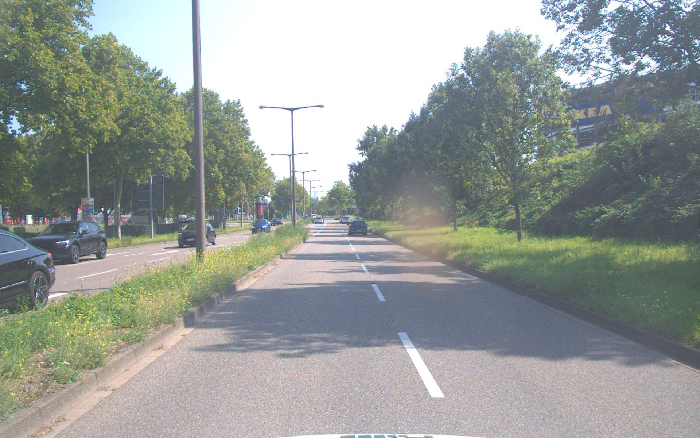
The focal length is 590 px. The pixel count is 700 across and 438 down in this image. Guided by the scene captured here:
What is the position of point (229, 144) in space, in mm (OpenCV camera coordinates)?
(-13378, -7146, 62400)

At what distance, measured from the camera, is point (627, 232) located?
2223 centimetres

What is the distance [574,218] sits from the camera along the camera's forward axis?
26.7 metres

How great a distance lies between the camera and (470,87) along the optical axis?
25.3 m

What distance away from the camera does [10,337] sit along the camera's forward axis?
584 centimetres

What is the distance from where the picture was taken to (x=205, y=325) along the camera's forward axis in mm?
8507

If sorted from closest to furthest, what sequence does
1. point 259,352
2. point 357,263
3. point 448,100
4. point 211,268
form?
point 259,352, point 211,268, point 357,263, point 448,100

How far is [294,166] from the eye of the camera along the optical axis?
4814 cm

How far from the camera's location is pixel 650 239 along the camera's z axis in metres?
19.6

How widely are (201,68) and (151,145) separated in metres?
27.5

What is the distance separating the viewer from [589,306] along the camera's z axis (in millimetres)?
9392

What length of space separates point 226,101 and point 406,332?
59.1 meters

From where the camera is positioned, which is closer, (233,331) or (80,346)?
(80,346)

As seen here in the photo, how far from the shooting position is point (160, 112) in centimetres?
3882

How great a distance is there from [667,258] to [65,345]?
14.0 m

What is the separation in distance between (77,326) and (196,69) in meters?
8.19

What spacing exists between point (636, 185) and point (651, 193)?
421cm

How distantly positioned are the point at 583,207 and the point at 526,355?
22.0 meters

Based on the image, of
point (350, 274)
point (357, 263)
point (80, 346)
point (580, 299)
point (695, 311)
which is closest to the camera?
point (80, 346)

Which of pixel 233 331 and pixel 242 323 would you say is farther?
pixel 242 323

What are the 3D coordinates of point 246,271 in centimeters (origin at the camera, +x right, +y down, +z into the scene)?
(-255, 125, 1371)

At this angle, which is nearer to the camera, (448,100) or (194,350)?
(194,350)

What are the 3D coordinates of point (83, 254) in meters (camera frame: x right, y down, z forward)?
(-11.20, 1.53, 24.21)
